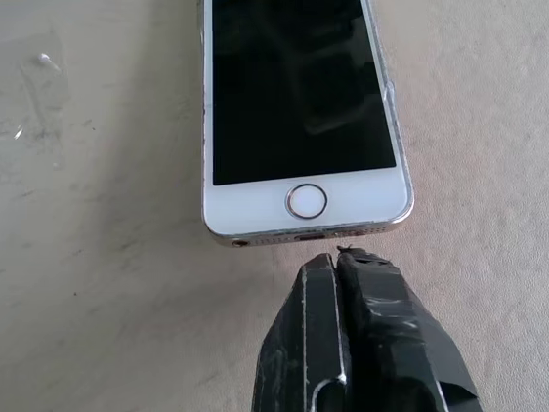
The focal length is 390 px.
<question>Before I do anything, I need to know how wide the home button is.</question>
<answer>Maybe 1.1 cm.</answer>
<question>How far is the home button from me, looking through this camera?</question>
<answer>Depth: 10.6 cm.</answer>
